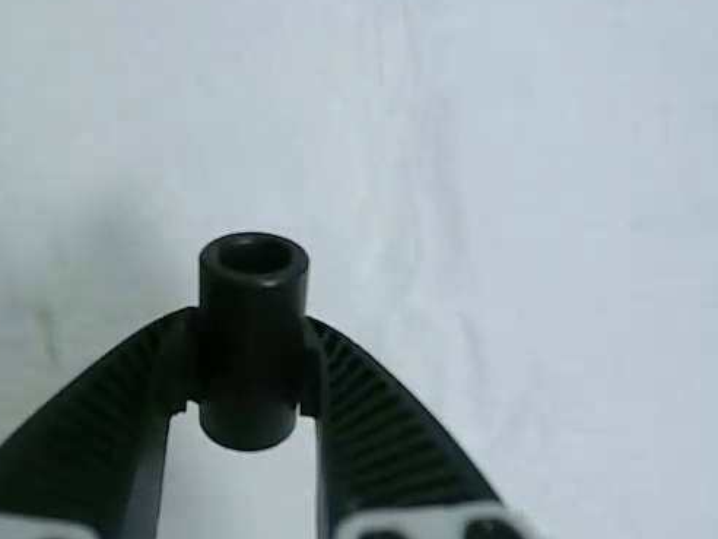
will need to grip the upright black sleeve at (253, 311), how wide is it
2.2 centimetres
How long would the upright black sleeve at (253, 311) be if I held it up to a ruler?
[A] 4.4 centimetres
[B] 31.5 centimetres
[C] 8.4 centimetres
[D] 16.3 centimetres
[A] 4.4 centimetres
